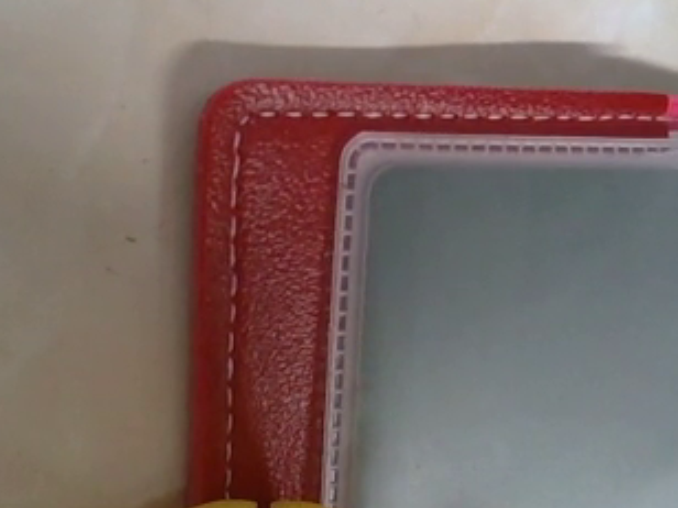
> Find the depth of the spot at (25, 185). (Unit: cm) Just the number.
7.8
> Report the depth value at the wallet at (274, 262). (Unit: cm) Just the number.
8.9
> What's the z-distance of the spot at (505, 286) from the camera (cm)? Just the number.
10.2
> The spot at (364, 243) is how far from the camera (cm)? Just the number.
9.3
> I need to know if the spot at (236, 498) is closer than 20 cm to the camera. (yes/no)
yes
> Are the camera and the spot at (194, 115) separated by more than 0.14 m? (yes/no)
no
